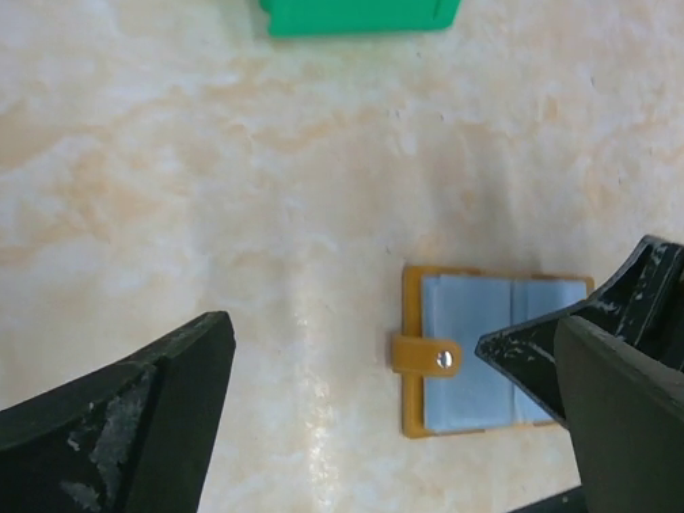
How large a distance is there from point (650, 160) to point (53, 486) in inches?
20.19

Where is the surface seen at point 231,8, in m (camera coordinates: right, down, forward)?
(-0.061, -0.137, 0.330)

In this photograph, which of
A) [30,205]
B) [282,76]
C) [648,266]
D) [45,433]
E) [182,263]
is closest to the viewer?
[45,433]

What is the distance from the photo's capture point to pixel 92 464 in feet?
0.279

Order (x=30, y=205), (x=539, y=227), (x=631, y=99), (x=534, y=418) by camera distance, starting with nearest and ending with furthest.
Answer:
(x=30, y=205), (x=534, y=418), (x=539, y=227), (x=631, y=99)

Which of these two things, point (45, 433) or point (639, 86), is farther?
point (639, 86)

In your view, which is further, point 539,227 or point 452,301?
point 539,227

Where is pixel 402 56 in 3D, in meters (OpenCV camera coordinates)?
(0.040, -0.130, 0.377)

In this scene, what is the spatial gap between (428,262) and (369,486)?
0.138m

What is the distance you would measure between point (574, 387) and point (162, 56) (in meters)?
0.269

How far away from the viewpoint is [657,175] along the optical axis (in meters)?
0.479

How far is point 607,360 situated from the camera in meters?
0.108

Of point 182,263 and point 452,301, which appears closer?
point 182,263

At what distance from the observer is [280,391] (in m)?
0.320

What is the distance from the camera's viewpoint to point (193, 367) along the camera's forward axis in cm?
12.4

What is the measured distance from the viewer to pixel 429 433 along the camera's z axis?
0.348 m

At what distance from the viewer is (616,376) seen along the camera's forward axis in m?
0.103

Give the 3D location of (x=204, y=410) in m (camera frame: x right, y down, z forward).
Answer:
(-0.030, 0.034, 0.131)

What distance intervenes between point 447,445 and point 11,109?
0.297m

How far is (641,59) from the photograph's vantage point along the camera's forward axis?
48.5 centimetres

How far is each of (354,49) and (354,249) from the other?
124 mm

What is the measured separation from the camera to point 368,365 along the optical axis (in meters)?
0.343

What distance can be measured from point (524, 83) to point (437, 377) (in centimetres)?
23.2
